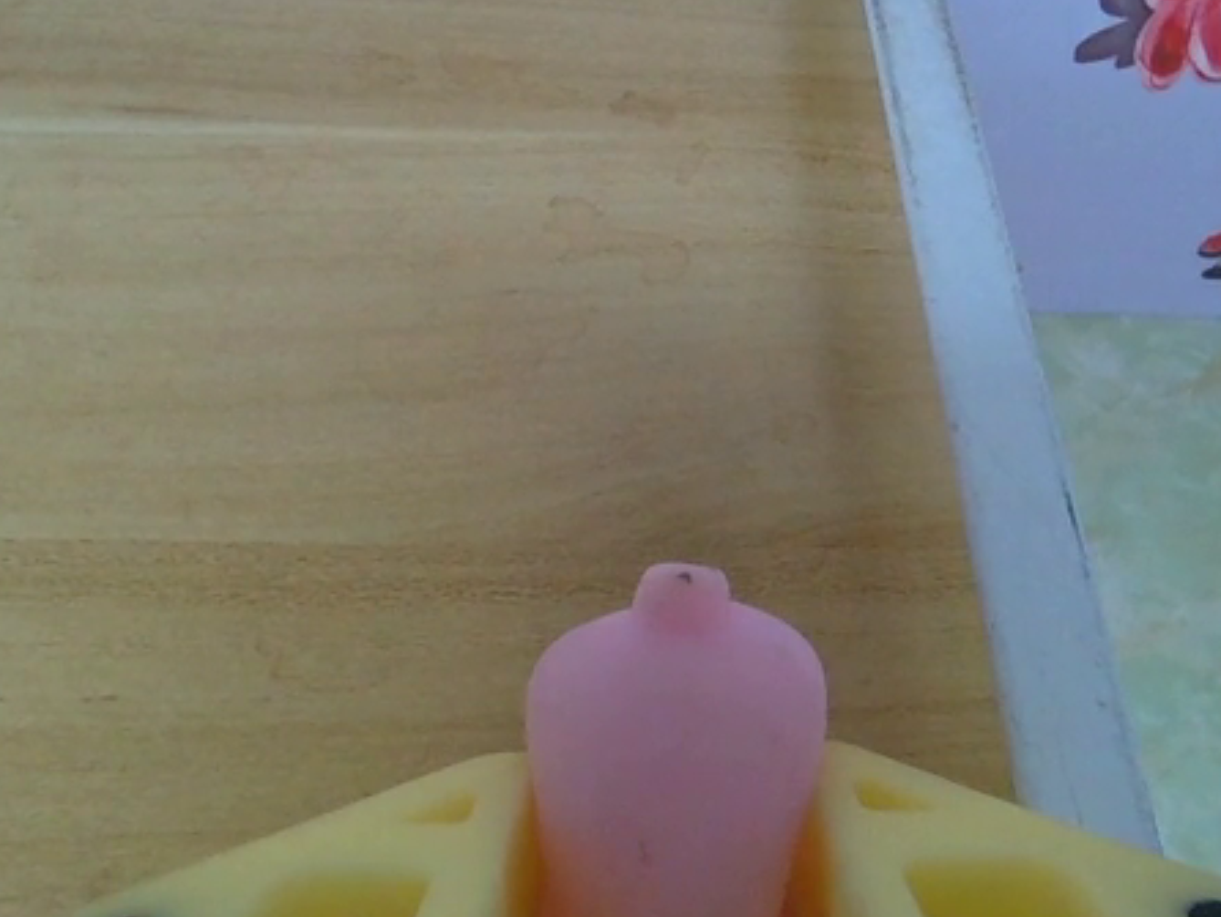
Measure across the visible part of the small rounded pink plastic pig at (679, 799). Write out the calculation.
Physical size ~ 2.1 cm
Endpoints: (535, 799), (811, 799)
Apparent size = 811 - 535 = 276 px
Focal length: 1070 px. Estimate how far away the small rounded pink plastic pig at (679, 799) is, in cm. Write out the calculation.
Depth = focal length * physical size / apparent size = 1070 * 2.1 / 276 = 8.1 cm
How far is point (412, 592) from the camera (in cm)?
12.7
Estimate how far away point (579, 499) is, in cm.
13.5
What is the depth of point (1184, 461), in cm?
53.5
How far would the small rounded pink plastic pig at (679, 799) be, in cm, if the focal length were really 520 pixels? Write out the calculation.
Depth = focal length * physical size / apparent size = 520 * 2.1 / 276 = 4.0 cm
